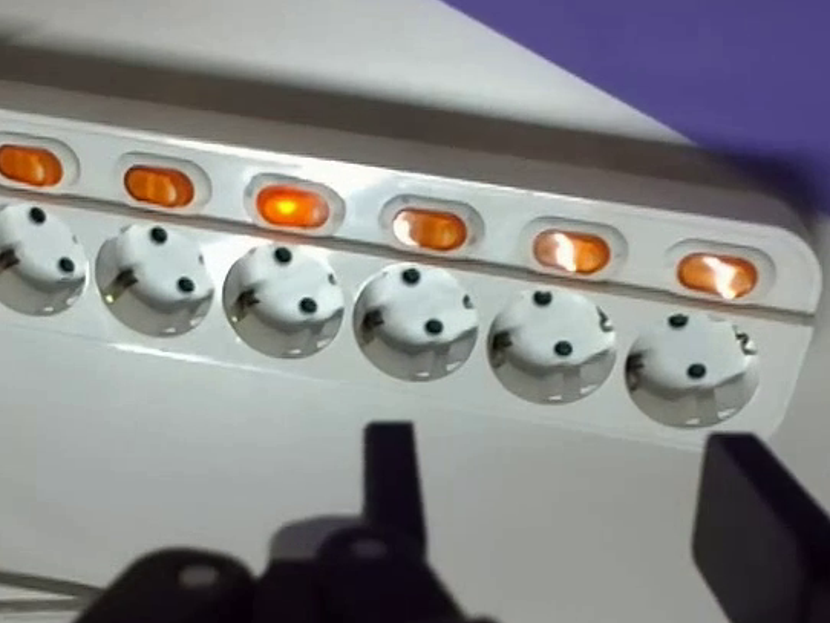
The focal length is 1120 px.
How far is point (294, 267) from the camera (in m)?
0.357
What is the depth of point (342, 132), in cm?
35.0
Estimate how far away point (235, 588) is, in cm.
11.7
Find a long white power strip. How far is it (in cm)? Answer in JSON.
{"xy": [473, 280], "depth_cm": 34.2}
